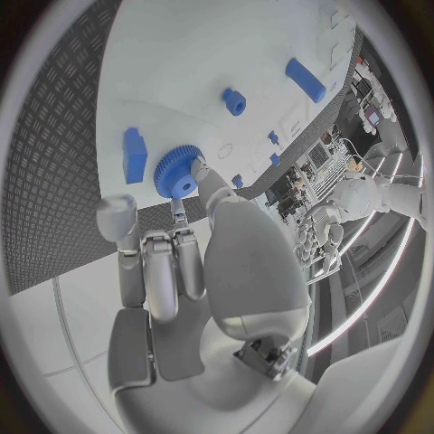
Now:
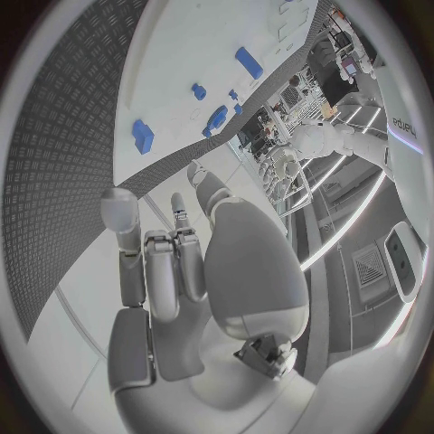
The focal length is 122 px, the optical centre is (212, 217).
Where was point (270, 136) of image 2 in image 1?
[298, 196]
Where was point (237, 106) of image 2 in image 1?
[274, 156]
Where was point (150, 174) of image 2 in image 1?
[161, 216]
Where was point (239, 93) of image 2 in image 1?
[279, 137]
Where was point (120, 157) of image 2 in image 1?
[103, 177]
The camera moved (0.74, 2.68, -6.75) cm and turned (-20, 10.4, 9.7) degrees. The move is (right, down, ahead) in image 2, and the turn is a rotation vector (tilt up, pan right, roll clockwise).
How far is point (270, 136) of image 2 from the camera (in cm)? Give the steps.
In image 1: (298, 196)
Lens distortion: too large to triangulate
Depth ≈ 156.4 cm
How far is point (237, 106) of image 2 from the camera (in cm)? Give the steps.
In image 1: (274, 156)
Lens distortion: too large to triangulate
Depth ≈ 29.3 cm
